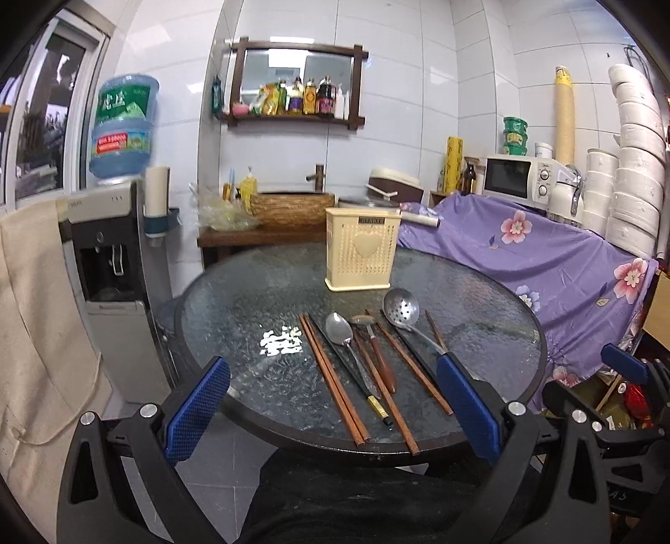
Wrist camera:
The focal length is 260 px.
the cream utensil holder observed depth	50.2 cm.
